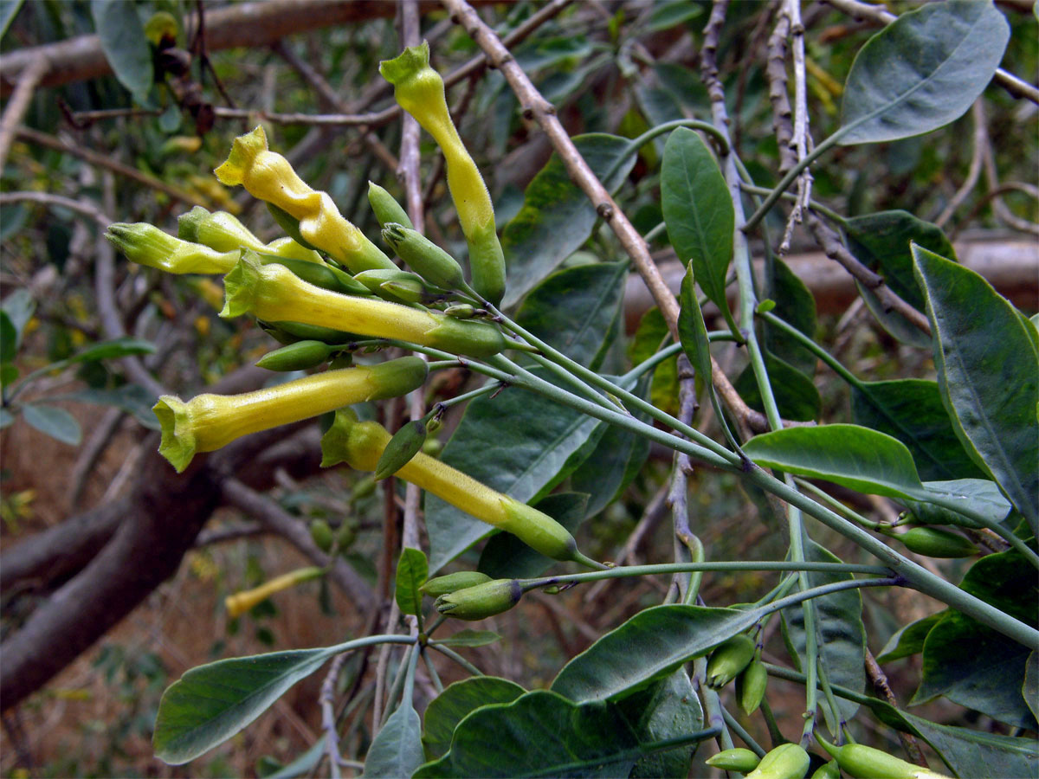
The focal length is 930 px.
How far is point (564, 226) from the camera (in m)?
0.20
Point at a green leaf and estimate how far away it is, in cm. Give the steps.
Position in the image: (697, 213)
Endpoints: (679, 128), (728, 321)
Span in the image = sqrt((728 - 679)^2 + (321 - 128)^2) = 199 px
Physical span ≈ 3.3 cm
Distance = focal length * physical span / span in the image = 930 * 3.3 / 199 = 15.4 cm
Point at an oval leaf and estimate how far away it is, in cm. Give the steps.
Position in the image: (841, 458)
Endpoints: (747, 441), (918, 474)
Span in the image = sqrt((918 - 747)^2 + (474 - 441)^2) = 174 px
Physical span ≈ 2.2 cm
Distance = focal length * physical span / span in the image = 930 * 2.2 / 174 = 11.8 cm
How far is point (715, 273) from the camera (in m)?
0.15
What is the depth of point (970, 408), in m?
0.13
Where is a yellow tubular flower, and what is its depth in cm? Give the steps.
Position in the image: (349, 312)
Endpoints: (224, 282), (507, 344)
Span in the image = sqrt((507 - 224)^2 + (344 - 282)^2) = 290 px
Physical span ≈ 3.7 cm
Distance = focal length * physical span / span in the image = 930 * 3.7 / 290 = 11.9 cm
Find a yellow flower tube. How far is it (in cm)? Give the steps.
Position in the image: (274, 405)
Endpoints: (162, 434), (426, 368)
Span in the image = sqrt((426 - 162)^2 + (434 - 368)^2) = 272 px
Physical span ≈ 3.6 cm
Distance = focal length * physical span / span in the image = 930 * 3.6 / 272 = 12.3 cm
